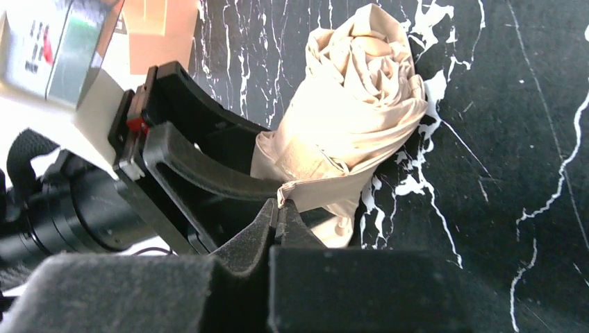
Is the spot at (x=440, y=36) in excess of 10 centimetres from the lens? Yep.
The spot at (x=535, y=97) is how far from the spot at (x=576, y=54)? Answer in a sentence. The direct distance between the spot at (x=576, y=54) and the spot at (x=535, y=97) works out to 1.7 centimetres.
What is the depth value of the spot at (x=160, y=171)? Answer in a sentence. From where the picture was taken, the spot at (x=160, y=171) is about 11.7 centimetres away.
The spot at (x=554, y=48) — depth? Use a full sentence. The distance between the camera and the spot at (x=554, y=48) comes out to 10.6 centimetres.
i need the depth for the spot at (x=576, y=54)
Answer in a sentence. In camera coordinates, the spot at (x=576, y=54) has a depth of 10.2 centimetres.
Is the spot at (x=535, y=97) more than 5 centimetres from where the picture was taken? Yep.
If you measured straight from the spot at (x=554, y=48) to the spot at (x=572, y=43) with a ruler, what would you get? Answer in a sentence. Measured in 3D, the distance from the spot at (x=554, y=48) to the spot at (x=572, y=43) is 0.5 centimetres.
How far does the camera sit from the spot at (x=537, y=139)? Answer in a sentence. The z-distance from the camera to the spot at (x=537, y=139) is 11.4 centimetres.
